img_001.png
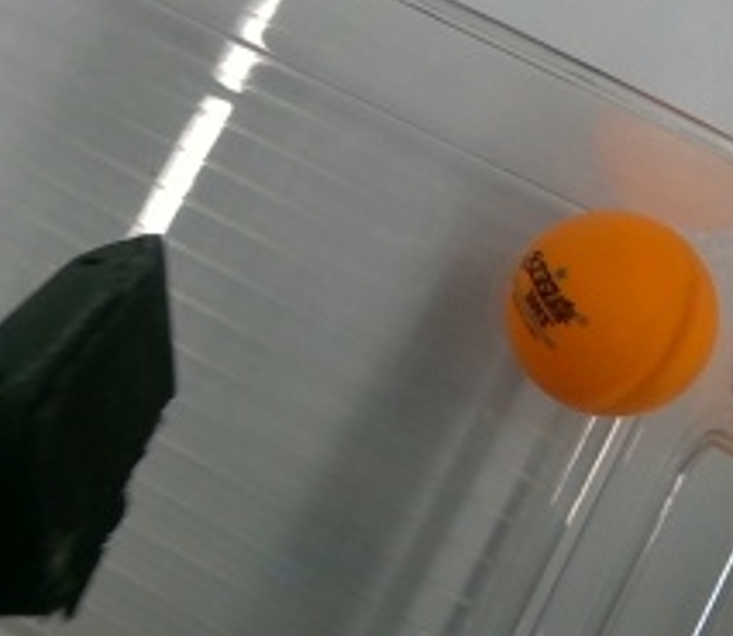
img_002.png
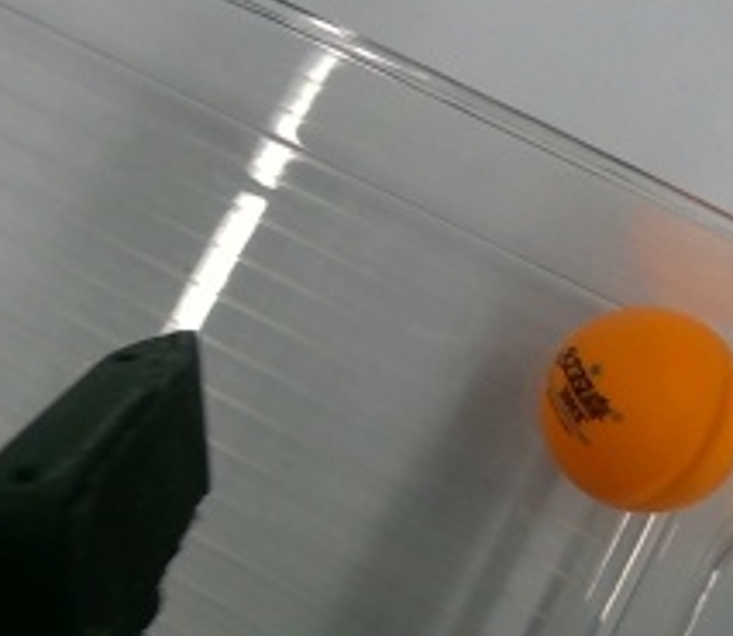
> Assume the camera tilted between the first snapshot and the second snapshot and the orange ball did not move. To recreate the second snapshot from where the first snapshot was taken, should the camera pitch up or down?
up
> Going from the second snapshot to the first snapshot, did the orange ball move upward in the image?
yes
